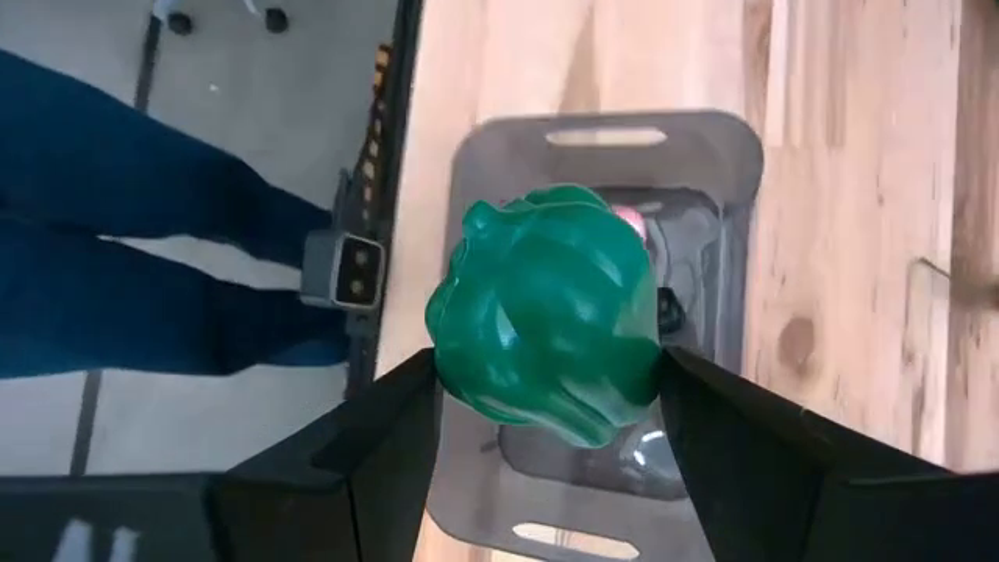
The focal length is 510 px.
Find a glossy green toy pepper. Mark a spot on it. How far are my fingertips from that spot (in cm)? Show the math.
Where the fingertips would meet: pixel (558, 367), depth ≈ 10.9 cm
Glossy green toy pepper: pixel (542, 328), depth ≈ 8.8 cm
Forward = object depth - fingertip depth = 8.8 - 10.9 = -2.1 cm
Right of the fingertips ≈ -0.5 cm
Down from the fingertips ≈ -1.0 cm
Straight-line distance = sqrt(forward^2 + right^2 + down^2) = sqrt((-2.1)^2 + (-0.5)^2 + (-1.0)^2) = 2.4 cm
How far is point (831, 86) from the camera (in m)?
0.274
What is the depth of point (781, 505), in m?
0.065
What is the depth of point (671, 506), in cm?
27.3
